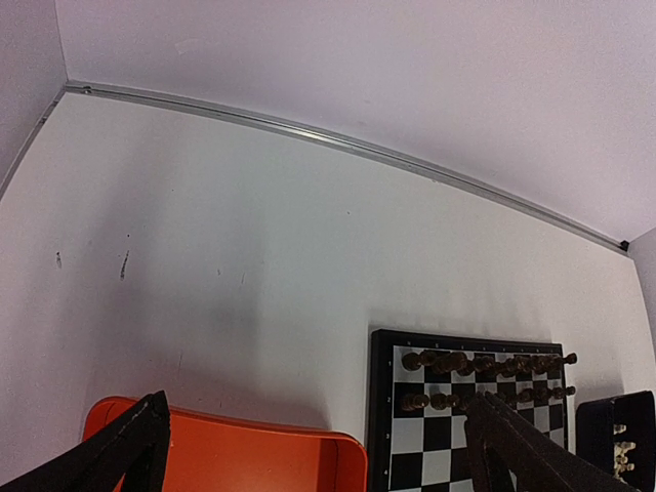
Report the depth value at the surface at (125,48). [meters] Answer in JSON.
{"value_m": 0.310}
Work out which of the surface at (222,394) and the surface at (516,154) is closer to the camera. Answer in JSON.
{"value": "surface at (222,394)"}
Nearer to camera: the surface at (247,451), or the surface at (276,124)? Answer in JSON.
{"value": "surface at (247,451)"}
distance from camera to the surface at (450,391), in meters? Answer in JSON.
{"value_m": 0.291}
Depth reading at the surface at (572,117), in meters? Answer in JSON.
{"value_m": 0.359}
